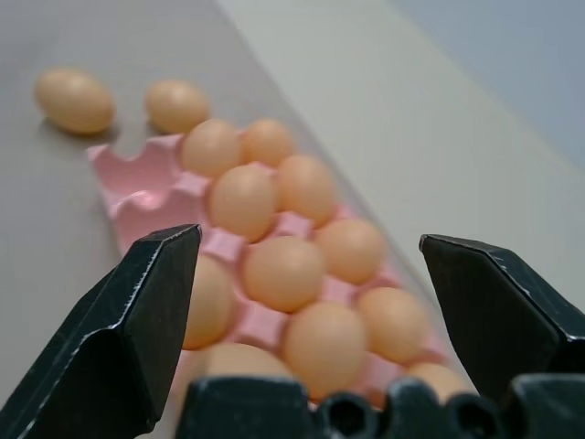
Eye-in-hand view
Taking depth into account, what's the distance between the surface at (271, 303) and the surface at (312, 153)?
Answer:
Roughly 18.3 cm in a straight line.
What is the distance between the surface at (188, 148) and the surface at (260, 359), measured point to point?
Answer:
About 13.9 cm apart.
The surface at (228, 322) to the surface at (525, 328), how far?
Answer:
Somewhere around 12.7 cm.
How far from the camera would you say the surface at (525, 328) is?
Answer:
The surface at (525, 328) sits about 6.3 cm away.
Would you say the surface at (78, 81) or the surface at (260, 359) is farther from the camera?
Answer:
The surface at (78, 81) is further.
Say which is more distant from the camera: the surface at (188, 148) or the surface at (228, 322).
Answer:
My answer is the surface at (188, 148).
